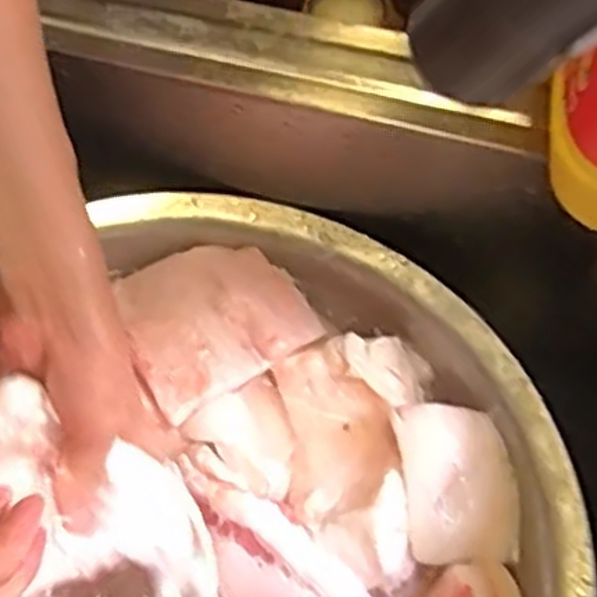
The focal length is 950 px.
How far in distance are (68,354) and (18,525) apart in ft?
0.260

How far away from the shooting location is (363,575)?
500 mm

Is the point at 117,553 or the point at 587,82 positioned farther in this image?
the point at 117,553

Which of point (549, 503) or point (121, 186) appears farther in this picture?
point (121, 186)

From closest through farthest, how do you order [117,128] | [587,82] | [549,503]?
[587,82]
[549,503]
[117,128]

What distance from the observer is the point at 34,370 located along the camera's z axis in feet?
1.433

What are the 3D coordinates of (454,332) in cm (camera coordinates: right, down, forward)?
(9.0, 2.0, 55.8)

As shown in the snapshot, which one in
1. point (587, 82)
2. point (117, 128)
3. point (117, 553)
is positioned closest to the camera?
point (587, 82)

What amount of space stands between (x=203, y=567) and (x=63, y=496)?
0.089 meters

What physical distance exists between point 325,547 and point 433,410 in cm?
9.6

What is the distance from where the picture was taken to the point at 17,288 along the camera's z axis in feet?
1.382

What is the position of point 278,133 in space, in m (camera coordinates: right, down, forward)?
(-0.011, -0.090, 0.521)

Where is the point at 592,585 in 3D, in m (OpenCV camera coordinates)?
(0.146, 0.143, 0.484)

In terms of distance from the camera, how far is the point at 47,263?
421 mm

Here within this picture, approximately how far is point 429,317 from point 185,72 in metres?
0.200

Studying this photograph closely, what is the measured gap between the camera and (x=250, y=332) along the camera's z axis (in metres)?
0.544

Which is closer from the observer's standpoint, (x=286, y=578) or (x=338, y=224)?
(x=286, y=578)

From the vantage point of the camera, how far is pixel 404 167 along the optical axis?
1.754ft

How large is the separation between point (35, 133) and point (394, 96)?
19.2cm

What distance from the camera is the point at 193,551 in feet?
1.579

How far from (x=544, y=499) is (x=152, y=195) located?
28.6 centimetres

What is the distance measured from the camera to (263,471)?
1.724 feet

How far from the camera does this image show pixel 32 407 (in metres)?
0.432
